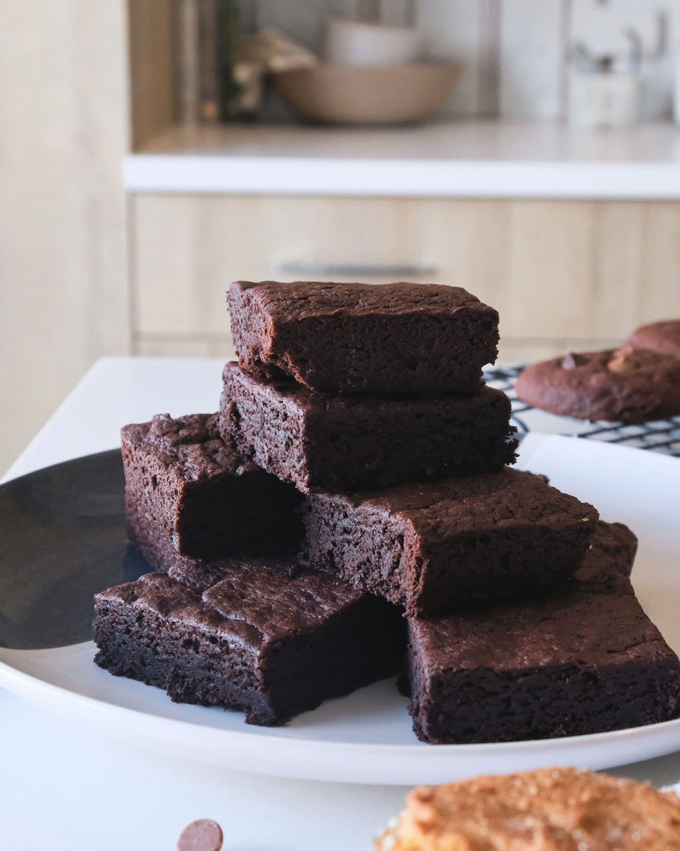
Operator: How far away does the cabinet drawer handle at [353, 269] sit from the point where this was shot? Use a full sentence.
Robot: The range from the camera to the cabinet drawer handle at [353, 269] is 2.000 metres.
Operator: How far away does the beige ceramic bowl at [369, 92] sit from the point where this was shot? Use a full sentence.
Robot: The range from the camera to the beige ceramic bowl at [369, 92] is 2.215 metres.
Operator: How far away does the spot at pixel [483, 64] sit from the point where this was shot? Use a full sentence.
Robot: The range from the camera to the spot at pixel [483, 64] is 2.440 metres.
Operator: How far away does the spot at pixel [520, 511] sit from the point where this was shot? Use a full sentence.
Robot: The range from the camera to the spot at pixel [520, 511] is 0.960 metres.
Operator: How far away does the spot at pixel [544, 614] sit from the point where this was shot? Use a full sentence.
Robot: The range from the camera to the spot at pixel [544, 614] is 0.926 metres.
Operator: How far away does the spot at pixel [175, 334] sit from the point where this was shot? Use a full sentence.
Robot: The range from the camera to the spot at pixel [175, 334] is 2.032 metres.
